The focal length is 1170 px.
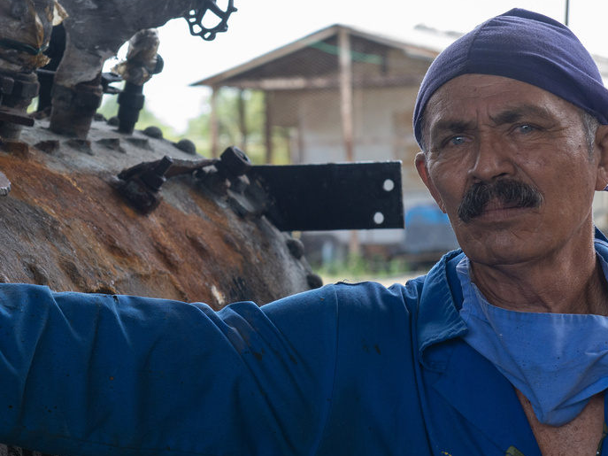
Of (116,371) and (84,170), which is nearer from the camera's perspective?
(116,371)

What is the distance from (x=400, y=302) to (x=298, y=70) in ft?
53.2

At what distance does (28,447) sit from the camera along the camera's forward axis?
1.60m

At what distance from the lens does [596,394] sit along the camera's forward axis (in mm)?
1765

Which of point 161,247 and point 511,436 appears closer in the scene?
point 511,436

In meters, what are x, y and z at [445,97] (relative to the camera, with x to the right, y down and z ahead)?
(0.22, -0.21, 1.90)

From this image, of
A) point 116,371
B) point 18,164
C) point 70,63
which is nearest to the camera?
point 116,371

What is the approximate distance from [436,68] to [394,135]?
52.8 feet

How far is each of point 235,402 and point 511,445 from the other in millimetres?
401

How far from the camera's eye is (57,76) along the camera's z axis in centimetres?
270

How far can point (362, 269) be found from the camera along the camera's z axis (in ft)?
51.8

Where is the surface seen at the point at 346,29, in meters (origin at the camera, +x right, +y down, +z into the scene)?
(0.59, -2.81, 16.85)

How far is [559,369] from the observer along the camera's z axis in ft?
5.82

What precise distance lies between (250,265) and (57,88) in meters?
0.60

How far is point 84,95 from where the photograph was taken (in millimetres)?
2652

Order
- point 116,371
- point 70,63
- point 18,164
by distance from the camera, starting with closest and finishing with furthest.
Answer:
point 116,371 < point 18,164 < point 70,63

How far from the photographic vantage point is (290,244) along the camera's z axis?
3.04 m

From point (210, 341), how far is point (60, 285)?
15.1 inches

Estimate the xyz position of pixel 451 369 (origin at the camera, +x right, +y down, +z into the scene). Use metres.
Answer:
(0.22, 0.21, 1.78)

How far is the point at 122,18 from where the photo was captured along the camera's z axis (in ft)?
8.97

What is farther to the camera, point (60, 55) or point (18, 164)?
point (60, 55)

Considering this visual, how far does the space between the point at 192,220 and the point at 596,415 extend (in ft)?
3.78

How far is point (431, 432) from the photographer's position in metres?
1.74
